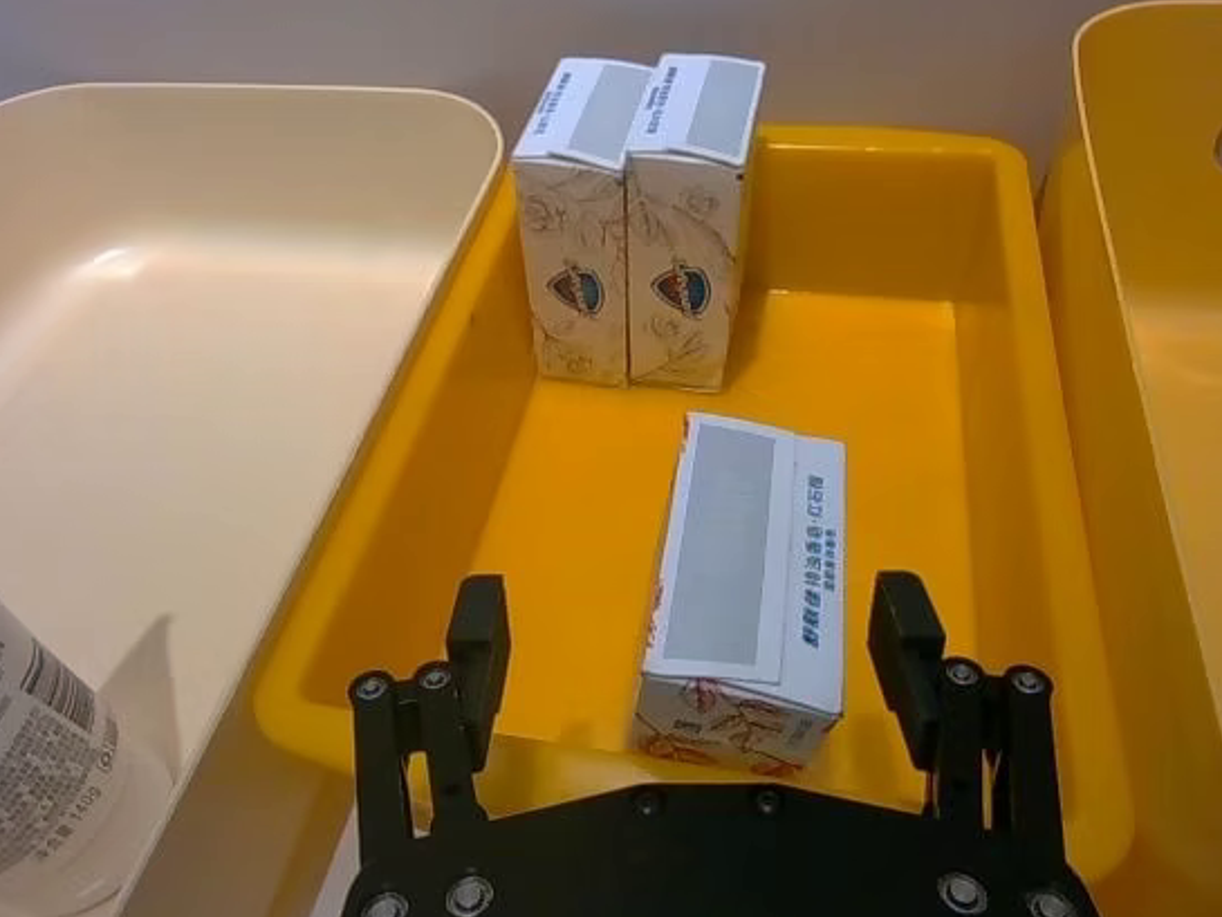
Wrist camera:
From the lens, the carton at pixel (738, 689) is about 15.1 cm away.
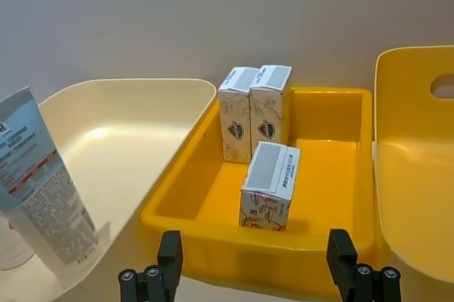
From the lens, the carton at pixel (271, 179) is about 25.0 cm away.
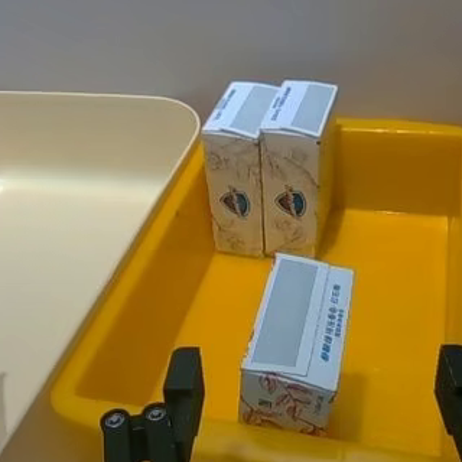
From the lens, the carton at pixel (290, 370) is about 20.1 cm away.
